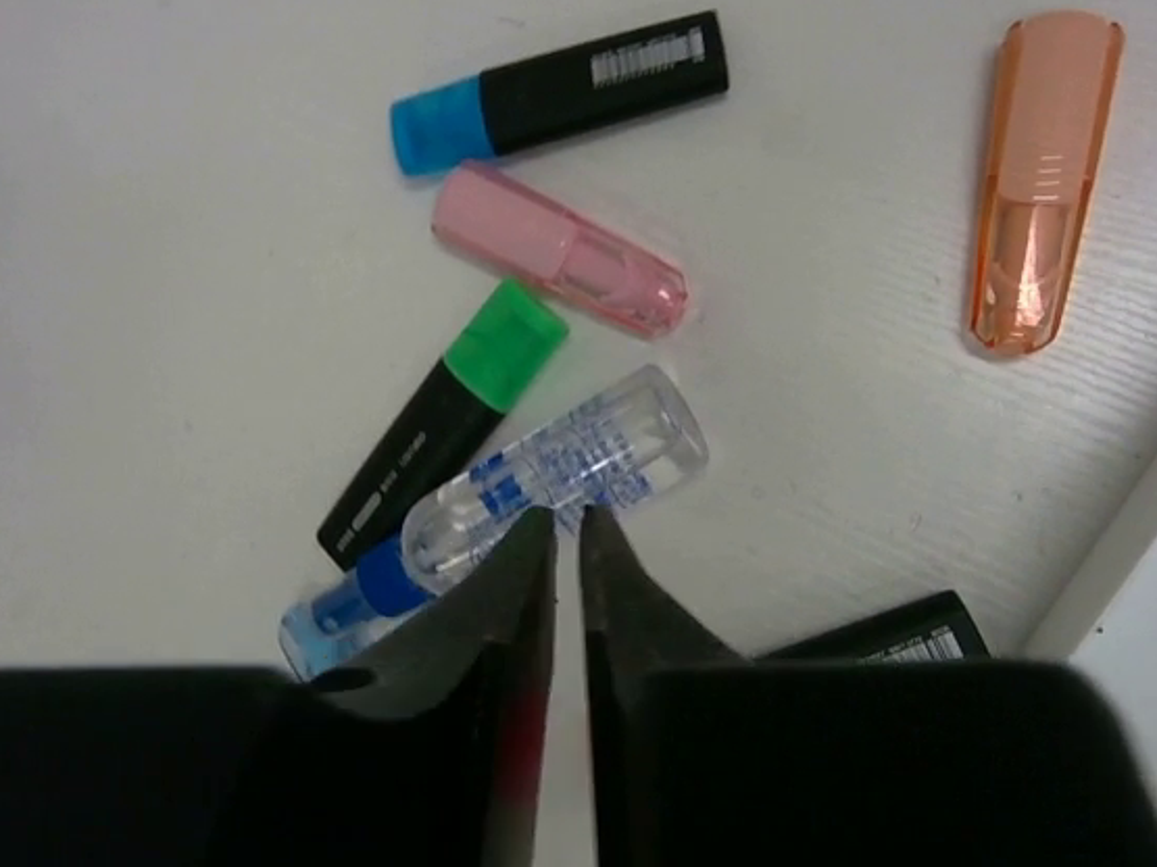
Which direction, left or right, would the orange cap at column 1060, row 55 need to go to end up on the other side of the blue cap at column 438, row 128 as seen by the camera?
left
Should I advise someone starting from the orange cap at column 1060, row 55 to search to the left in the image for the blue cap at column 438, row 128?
yes
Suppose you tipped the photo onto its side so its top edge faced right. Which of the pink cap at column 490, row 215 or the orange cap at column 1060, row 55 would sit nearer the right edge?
the orange cap
